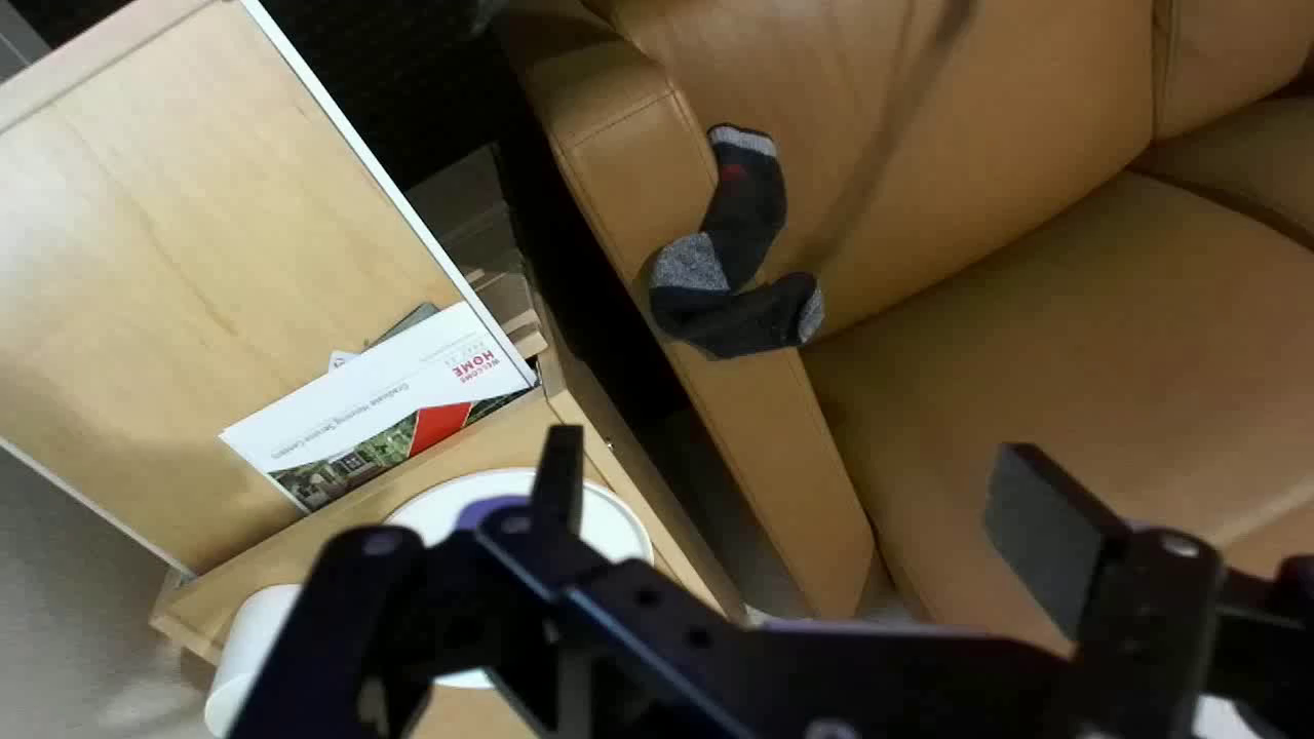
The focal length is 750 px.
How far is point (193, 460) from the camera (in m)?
0.585
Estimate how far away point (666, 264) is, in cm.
56.8
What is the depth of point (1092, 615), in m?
0.092
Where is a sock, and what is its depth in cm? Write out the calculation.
Location: (755, 321)
Endpoints: (652, 269), (780, 228)
Apparent size = √((780 - 652)² + (269 - 228)²) = 134 px
Real size ≈ 10.6 cm
Distance = focal length × real size / apparent size = 750 × 10.6 / 134 = 59.3 cm
